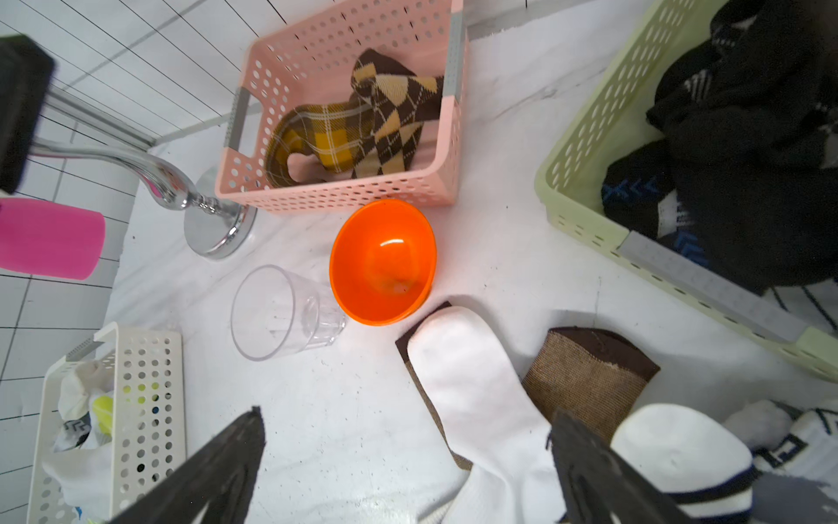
I want to know the distance between the gripper fingertips and the white sock at pixel (471, 376). (Unit: centimetres) Answer in a sentence.

The gap from the gripper tips to the white sock at pixel (471, 376) is around 18.2 cm.

